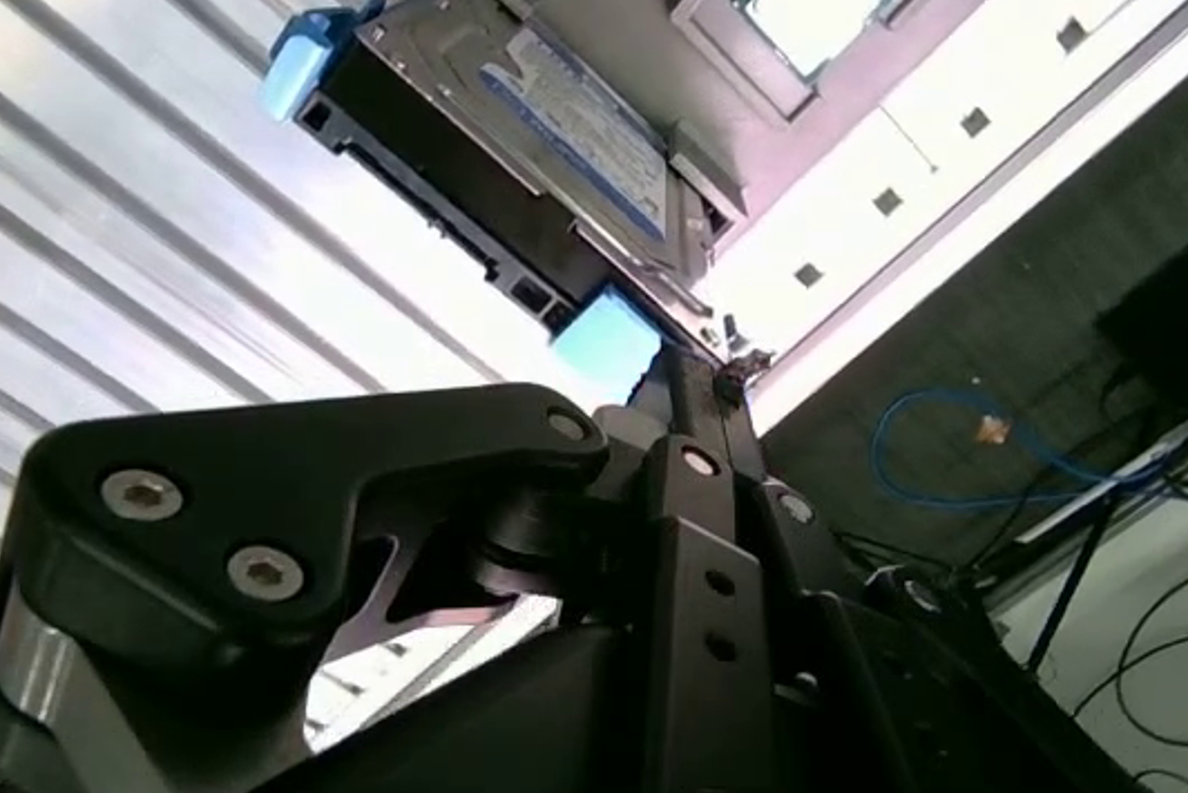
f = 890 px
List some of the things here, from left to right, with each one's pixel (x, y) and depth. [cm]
1. blue cable: [1021, 434], 131.2 cm
2. black cable: [1106, 508], 116.5 cm
3. black cable: [1124, 374], 125.4 cm

